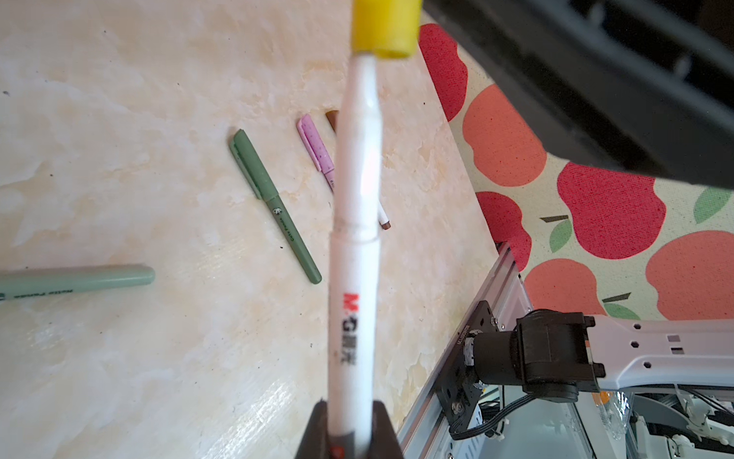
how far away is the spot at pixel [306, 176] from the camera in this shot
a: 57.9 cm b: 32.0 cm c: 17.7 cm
b

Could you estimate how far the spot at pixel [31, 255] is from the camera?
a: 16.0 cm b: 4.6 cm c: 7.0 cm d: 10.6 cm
a

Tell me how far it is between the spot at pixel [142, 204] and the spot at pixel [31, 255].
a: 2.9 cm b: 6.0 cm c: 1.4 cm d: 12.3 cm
b

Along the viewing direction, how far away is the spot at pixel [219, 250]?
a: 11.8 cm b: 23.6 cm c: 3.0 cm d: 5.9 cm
b

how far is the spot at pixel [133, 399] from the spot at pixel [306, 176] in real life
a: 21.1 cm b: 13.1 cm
a

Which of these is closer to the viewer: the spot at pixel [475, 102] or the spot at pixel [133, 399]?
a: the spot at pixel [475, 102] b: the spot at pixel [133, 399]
b

